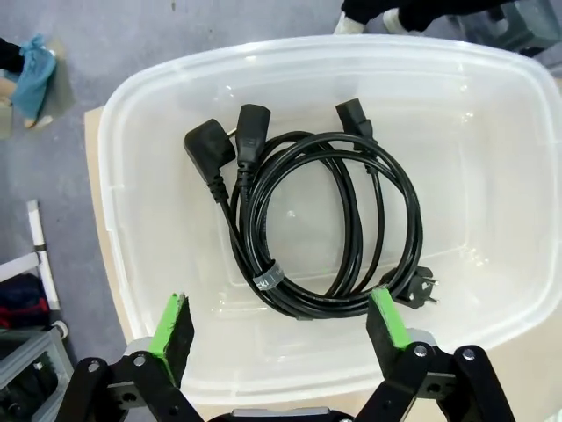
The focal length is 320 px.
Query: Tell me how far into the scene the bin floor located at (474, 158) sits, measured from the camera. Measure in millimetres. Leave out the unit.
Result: 269
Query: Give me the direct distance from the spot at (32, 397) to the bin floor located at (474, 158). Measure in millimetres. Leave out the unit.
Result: 1627
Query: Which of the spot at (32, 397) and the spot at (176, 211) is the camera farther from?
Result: spot at (32, 397)
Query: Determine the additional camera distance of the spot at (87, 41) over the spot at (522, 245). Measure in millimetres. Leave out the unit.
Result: 825
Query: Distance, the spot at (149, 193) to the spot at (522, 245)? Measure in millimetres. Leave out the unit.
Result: 312
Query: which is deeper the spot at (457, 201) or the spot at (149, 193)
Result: spot at (457, 201)
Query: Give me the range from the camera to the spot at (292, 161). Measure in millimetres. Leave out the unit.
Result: 232
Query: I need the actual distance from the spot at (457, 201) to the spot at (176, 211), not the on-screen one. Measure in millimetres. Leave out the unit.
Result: 259
